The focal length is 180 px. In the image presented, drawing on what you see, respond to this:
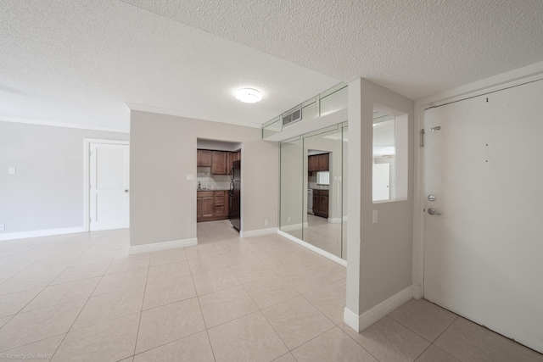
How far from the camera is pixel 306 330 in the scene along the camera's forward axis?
1.60m

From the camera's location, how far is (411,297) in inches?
81.0

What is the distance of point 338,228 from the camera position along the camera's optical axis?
358 cm

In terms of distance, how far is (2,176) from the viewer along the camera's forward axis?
3.76m

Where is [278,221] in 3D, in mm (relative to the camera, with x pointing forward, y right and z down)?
(4480, 179, 1010)

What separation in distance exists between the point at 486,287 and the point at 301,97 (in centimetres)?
287

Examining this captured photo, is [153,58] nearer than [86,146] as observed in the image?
Yes

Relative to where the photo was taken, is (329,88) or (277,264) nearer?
(329,88)

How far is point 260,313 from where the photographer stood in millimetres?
1792

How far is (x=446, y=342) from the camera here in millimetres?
1490

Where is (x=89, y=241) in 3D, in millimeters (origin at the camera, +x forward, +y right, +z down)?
(3797, -3826, 1266)

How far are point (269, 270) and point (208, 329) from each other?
1.18 metres

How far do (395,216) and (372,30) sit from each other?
1.68 m

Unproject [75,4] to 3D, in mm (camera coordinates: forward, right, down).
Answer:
(1258, -1368, -1229)

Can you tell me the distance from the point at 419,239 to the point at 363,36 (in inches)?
84.2

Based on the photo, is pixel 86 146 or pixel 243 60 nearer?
pixel 243 60

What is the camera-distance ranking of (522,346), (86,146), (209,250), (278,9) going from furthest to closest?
(86,146)
(209,250)
(522,346)
(278,9)

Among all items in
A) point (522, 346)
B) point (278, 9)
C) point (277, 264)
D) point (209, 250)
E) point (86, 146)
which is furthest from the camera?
point (86, 146)

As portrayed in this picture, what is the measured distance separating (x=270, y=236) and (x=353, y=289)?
8.91 feet

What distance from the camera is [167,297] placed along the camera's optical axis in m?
2.01

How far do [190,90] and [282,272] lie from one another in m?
2.87

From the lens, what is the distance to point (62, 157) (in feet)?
13.8

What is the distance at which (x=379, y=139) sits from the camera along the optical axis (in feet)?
14.4
